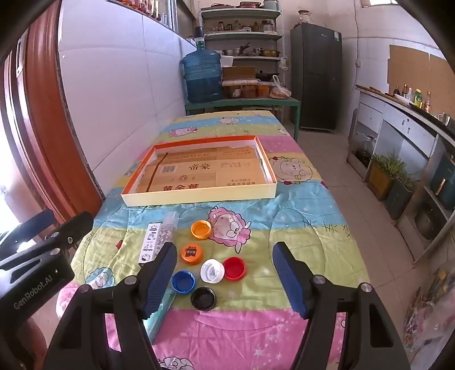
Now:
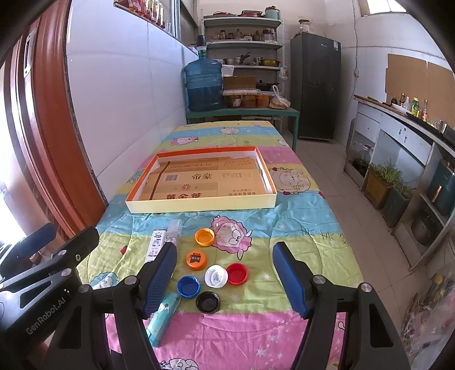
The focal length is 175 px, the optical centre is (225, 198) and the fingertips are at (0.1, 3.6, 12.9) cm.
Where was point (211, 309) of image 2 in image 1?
[207, 306]
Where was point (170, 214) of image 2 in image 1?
[166, 206]
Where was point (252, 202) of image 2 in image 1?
[251, 192]
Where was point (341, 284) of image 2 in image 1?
[341, 283]
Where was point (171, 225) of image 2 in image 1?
[167, 217]
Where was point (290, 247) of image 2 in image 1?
[290, 242]
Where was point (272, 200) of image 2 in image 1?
[272, 190]
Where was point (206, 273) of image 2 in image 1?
[202, 268]
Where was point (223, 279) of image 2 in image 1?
[219, 274]
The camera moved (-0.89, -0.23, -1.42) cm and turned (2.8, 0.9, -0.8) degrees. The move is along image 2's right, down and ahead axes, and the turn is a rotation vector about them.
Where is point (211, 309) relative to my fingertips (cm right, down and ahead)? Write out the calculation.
Match in image 1: (207, 306)
Lens distortion: too large to triangulate
Depth: about 18.8 cm
Right of the camera: about -1.7 cm
Down from the camera: about 13.9 cm
Offset = (right, down, depth) - fingertips = (-1.7, 13.9, 18.8) - (0.1, 3.6, 12.9) = (-1.8, 10.3, 5.9) cm
Between the fingers? no
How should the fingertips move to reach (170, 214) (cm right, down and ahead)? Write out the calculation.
Match in image 1: (166, 206)
Lens distortion: small
With the camera's turn undone = (166, 206) rotated by (-2.8, -0.9, 0.8) degrees = (163, 214)
Disparity in x = 163 - 170 = -7 px, too small to triangulate
Depth: about 33.1 cm
Right of the camera: about -10.9 cm
Down from the camera: about 3.1 cm
Offset = (right, down, depth) - fingertips = (-10.9, 3.1, 33.1) - (0.1, 3.6, 12.9) = (-11.0, -0.5, 20.2) cm
Between the fingers? no
